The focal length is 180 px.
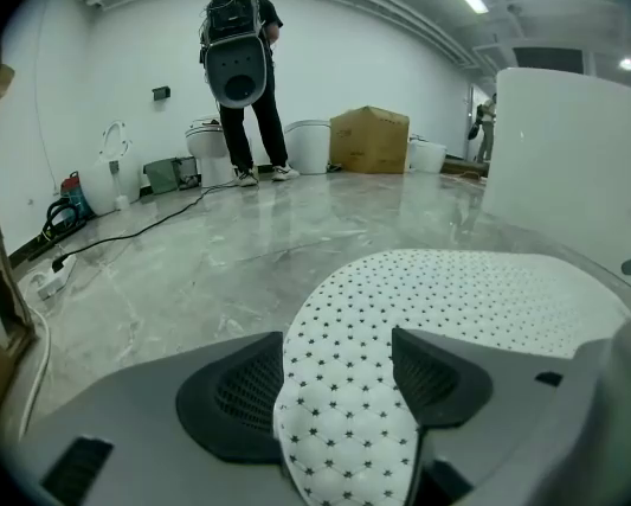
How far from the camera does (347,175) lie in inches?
52.82

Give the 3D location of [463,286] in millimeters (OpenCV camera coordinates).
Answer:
(197, 47, 190)

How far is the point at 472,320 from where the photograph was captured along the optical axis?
5.62 inches

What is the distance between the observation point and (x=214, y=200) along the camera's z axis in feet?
2.50

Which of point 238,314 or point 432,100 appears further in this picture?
point 432,100

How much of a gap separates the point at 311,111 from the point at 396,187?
164.3 centimetres

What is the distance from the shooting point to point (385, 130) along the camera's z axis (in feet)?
4.58

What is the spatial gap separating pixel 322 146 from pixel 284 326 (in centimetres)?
158.1

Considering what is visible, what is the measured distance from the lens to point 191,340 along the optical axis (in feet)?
0.52

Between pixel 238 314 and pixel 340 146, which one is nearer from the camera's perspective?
pixel 238 314

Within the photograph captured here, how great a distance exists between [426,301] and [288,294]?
0.17m

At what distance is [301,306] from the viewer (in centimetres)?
19.9

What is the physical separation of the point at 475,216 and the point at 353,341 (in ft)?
2.04

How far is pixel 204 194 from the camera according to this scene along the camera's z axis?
3.083ft

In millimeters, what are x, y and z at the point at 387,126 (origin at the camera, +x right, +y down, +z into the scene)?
(654, -1207, 1376)

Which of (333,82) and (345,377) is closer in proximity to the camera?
(345,377)

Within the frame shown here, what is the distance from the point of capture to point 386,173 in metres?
1.61

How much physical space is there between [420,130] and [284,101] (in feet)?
7.57

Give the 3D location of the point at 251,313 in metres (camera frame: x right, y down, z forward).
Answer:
(-0.072, 0.067, 0.193)

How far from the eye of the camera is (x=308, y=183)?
102.8 cm

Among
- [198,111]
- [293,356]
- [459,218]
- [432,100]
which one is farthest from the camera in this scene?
[432,100]

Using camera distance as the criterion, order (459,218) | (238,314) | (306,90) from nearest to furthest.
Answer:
(238,314), (459,218), (306,90)

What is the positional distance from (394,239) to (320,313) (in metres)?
0.23
